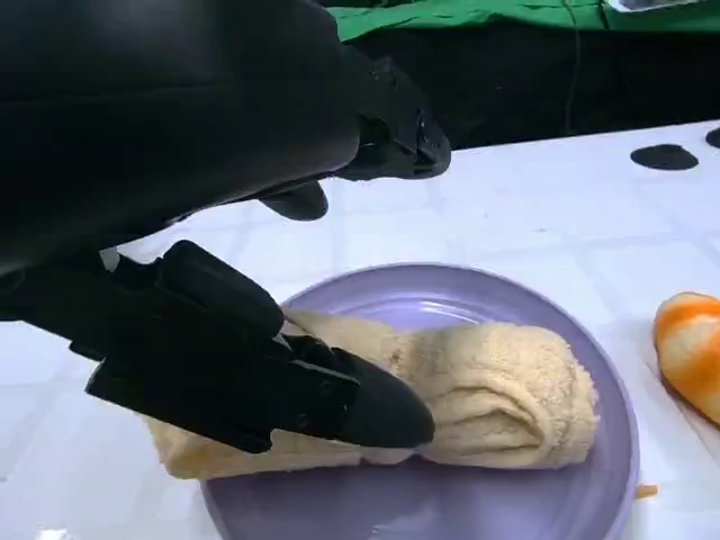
20 centimeters: is the towel located at 495,388 farther than that from the camera? Write 1 for yes and 0 for no.

0

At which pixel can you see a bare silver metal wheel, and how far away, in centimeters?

I can't see the bare silver metal wheel here.

Report the point-to-point distance between the surface at 690,425 and the surface at 703,338. [centimeters] Reply in plain English.

distance from the surface at 690,425 to the surface at 703,338 is roughly 4.2 centimeters

